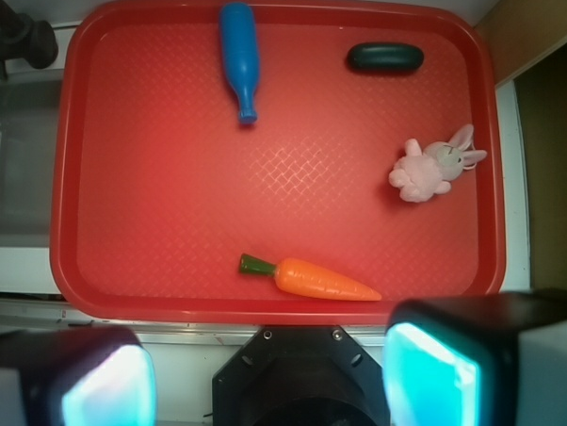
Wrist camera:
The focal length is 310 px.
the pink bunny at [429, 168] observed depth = 26.2 cm
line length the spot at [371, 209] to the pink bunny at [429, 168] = 6.1 cm
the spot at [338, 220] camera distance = 29.0 cm
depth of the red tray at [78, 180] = 27.7 cm
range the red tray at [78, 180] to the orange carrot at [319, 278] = 23.9 cm
